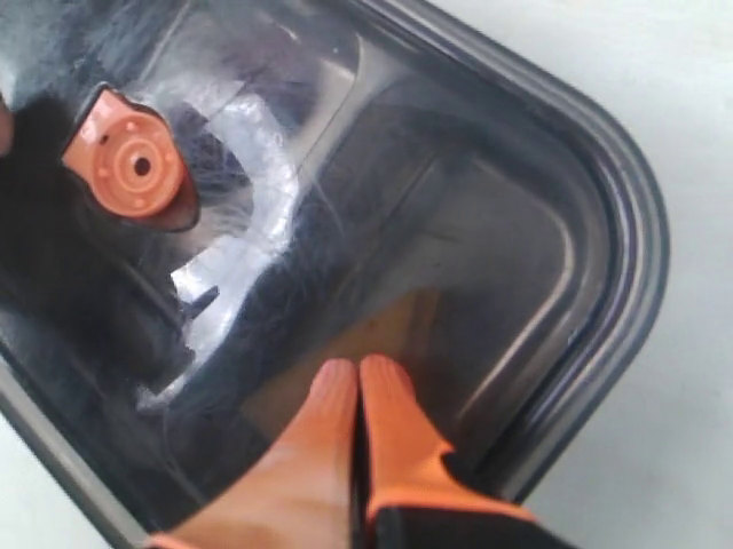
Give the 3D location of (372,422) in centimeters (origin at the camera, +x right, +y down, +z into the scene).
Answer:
(0.1, 2.8, 9.1)

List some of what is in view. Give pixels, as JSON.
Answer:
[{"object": "yellow-orange cheese", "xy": [395, 321]}]

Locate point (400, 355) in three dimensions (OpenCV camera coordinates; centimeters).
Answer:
(1.1, 3.1, 16.9)

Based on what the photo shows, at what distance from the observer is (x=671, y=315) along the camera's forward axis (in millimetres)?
168

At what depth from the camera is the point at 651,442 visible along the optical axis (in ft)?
0.55

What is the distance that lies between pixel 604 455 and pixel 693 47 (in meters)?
0.13

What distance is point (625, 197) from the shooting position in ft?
0.38

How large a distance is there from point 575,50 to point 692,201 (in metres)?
0.06

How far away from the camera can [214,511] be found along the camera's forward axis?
65mm

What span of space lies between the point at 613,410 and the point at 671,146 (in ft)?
0.27

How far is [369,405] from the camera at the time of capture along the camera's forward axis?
0.316 ft

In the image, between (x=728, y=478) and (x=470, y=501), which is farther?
(x=728, y=478)

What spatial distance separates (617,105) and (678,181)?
0.03 metres

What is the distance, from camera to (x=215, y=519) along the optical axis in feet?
0.21

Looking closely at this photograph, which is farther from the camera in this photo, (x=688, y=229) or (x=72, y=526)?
(x=72, y=526)

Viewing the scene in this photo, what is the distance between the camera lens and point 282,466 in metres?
0.08

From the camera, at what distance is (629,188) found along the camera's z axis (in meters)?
0.12

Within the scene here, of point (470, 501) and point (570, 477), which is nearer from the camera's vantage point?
point (470, 501)
